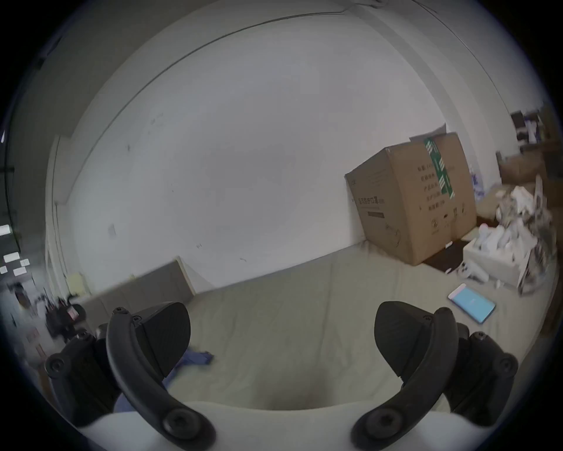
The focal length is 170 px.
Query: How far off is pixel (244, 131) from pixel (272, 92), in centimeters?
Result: I get 43 centimeters.
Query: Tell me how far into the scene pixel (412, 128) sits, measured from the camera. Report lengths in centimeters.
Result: About 99 centimeters from the camera.
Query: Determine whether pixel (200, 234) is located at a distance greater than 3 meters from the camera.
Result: Nope
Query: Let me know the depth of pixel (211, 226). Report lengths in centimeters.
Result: Estimated at 127 centimeters.
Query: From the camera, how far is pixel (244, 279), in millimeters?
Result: The depth is 1283 millimeters.
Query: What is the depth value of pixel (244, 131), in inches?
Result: Somewhere near 46 inches.
